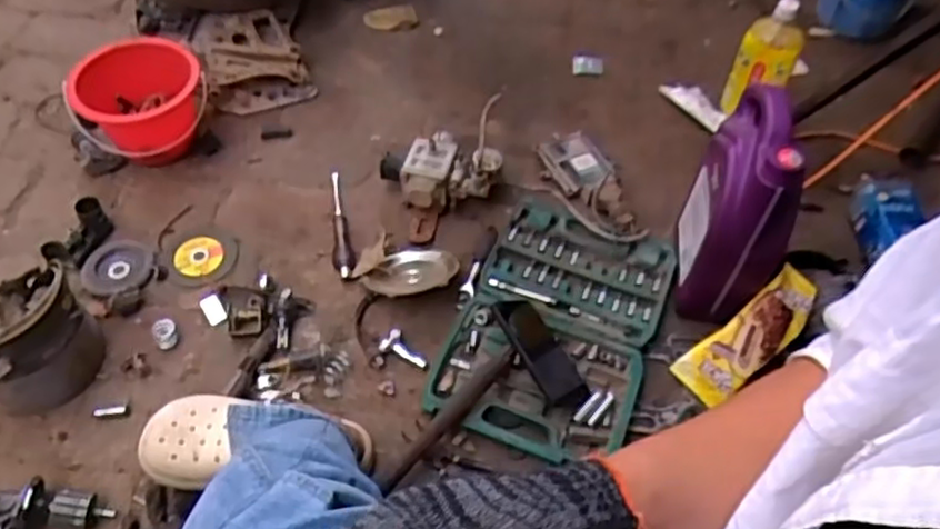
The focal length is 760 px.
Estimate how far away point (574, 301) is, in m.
1.000
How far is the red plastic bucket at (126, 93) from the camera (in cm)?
108.8
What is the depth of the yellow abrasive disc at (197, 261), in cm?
105.1
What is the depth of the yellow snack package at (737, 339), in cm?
98.9
